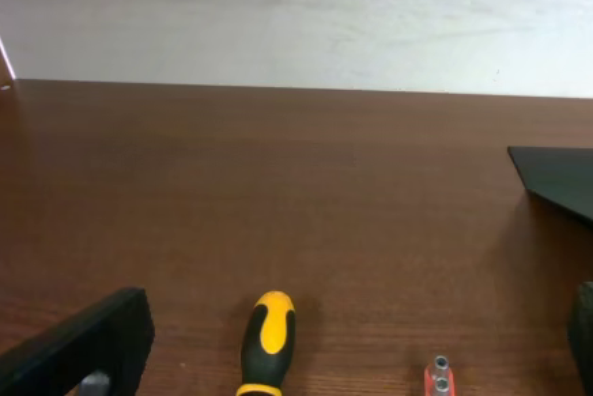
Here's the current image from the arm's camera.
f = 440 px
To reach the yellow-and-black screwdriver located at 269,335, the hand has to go left.
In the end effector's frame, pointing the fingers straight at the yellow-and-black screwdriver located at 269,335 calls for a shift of 0.05 meters to the left and 0.13 meters down.
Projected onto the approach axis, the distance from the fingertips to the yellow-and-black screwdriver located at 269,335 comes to 0.11 meters.
